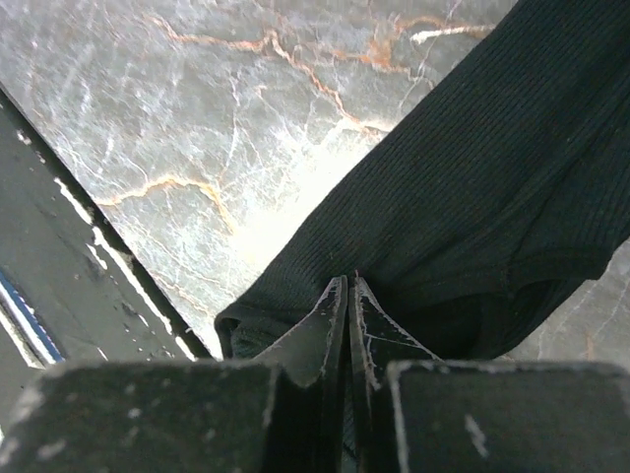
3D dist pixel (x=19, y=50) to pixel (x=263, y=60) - 136 mm
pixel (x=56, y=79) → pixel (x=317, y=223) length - 158 mm
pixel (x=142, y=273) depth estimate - 199 mm
